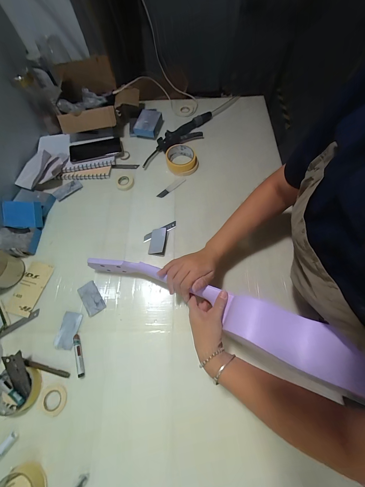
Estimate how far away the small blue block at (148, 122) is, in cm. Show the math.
Edge pixels: (148, 109), (148, 139)
Real span ≈ 9.7 cm
Span in pixels = 139 - 109 = 30 px
Focal length ≈ 200 px
Depth = focal length * real span / span in pixels = 200 * 9.7 / 30 = 64.7 cm
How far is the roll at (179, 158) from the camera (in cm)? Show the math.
Edge pixels: (165, 160), (198, 160)
Real span ≈ 9.7 cm
Span in pixels = 198 - 165 = 33 px
Depth = focal length * real span / span in pixels = 200 * 9.7 / 33 = 58.8 cm
